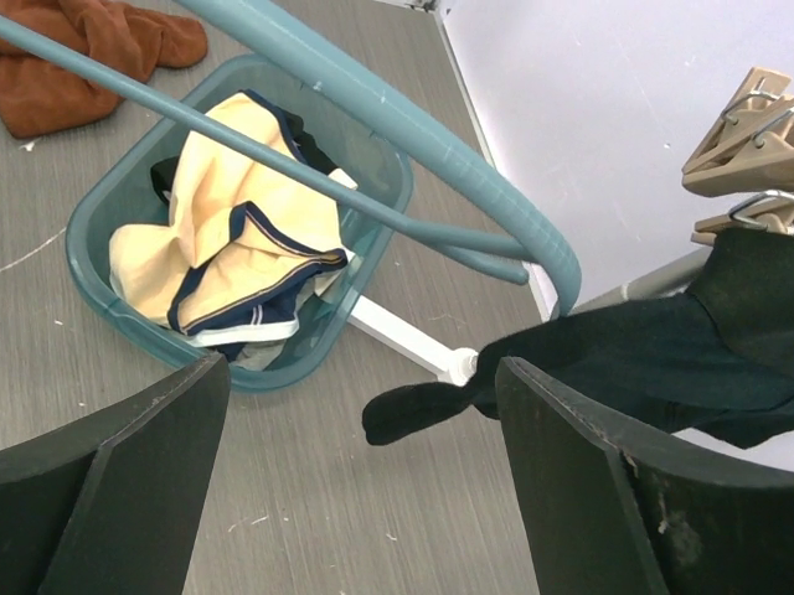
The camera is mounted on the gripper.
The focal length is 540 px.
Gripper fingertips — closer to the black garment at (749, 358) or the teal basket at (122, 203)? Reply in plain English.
the black garment
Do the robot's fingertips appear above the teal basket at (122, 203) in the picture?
no
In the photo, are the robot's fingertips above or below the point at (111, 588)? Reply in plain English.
The robot's fingertips appear above the point at (111, 588) in the photo.
